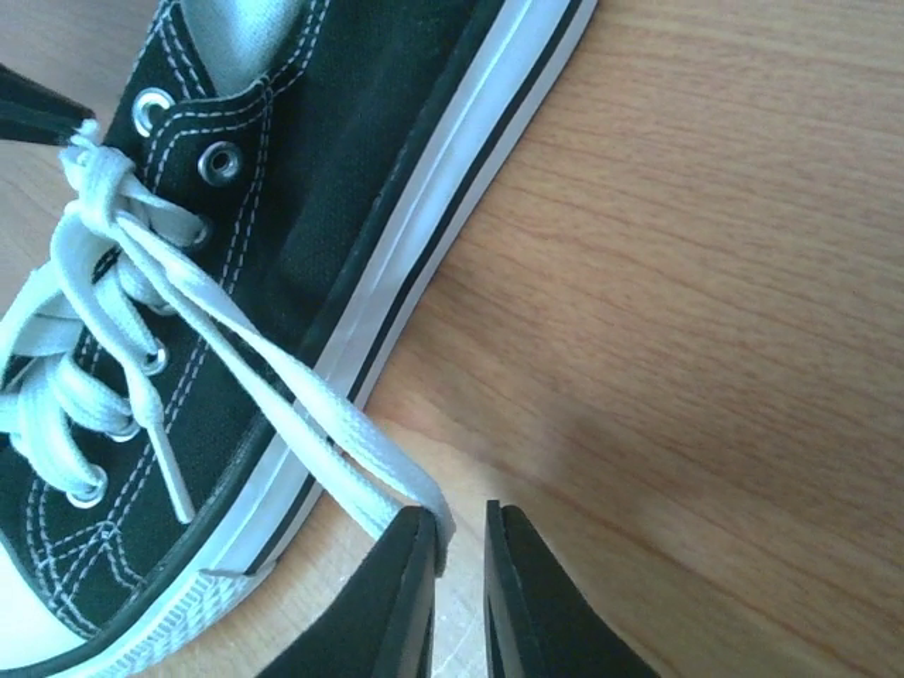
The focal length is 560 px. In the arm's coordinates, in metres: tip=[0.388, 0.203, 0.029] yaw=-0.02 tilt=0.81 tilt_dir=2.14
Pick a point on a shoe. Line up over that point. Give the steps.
Shoe: pixel (293, 163)
Where the gripper would land: (458, 534)
Error right in the image ≈ -0.032 m
Error up in the image ≈ 0.071 m
Image right, in the arm's axes = (cos(yaw), sin(yaw)) = (cos(-0.02), sin(-0.02)) = (1.000, -0.020)
Image up, in the arm's axes = (-sin(yaw), cos(yaw)) = (0.020, 1.000)
Move = error right × image right + error up × image up = -0.032 × (1.000, -0.020) + 0.071 × (0.020, 1.000) = (-0.031, 0.072) m
Goal = tip + move = (0.388, 0.203) + (-0.031, 0.072) = (0.357, 0.275) m
Length of the move = √((-0.031)² + 0.072²) = 0.078 m
Lined up before the move (within 0.02 m)? 0.078 ≥ 0.02, so no
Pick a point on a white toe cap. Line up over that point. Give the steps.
White toe cap: pixel (36, 636)
Where the gripper would land: (458, 534)
Error right in the image ≈ -0.102 m
Error up in the image ≈ -0.030 m
Image right, in the arm's axes = (cos(yaw), sin(yaw)) = (cos(-0.02), sin(-0.02)) = (1.000, -0.020)
Image up, in the arm's axes = (-sin(yaw), cos(yaw)) = (0.020, 1.000)
Move = error right × image right + error up × image up = -0.102 × (1.000, -0.020) + (-0.030) × (0.020, 1.000) = (-0.103, -0.028) m
Goal = tip + move = (0.388, 0.203) + (-0.103, -0.028) = (0.285, 0.175) m
Length of the move = √((-0.103)² + (-0.028)²) = 0.107 m
Lined up before the move (within 0.02 m)? 0.107 ≥ 0.02, so no
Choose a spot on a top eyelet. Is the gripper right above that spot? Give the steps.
Top eyelet: pixel (151, 99)
Where the gripper would land: (458, 534)
Error right in the image ≈ -0.054 m
Error up in the image ≈ 0.082 m
Image right, in the arm's axes = (cos(yaw), sin(yaw)) = (cos(-0.02), sin(-0.02)) = (1.000, -0.020)
Image up, in the arm's axes = (-sin(yaw), cos(yaw)) = (0.020, 1.000)
Move = error right × image right + error up × image up = -0.054 × (1.000, -0.020) + 0.082 × (0.020, 1.000) = (-0.052, 0.083) m
Goal = tip + move = (0.388, 0.203) + (-0.052, 0.083) = (0.336, 0.286) m
Length of the move = √((-0.052)² + 0.083²) = 0.098 m
Lined up (within 0.02 m)? 0.098 ≥ 0.02, so no
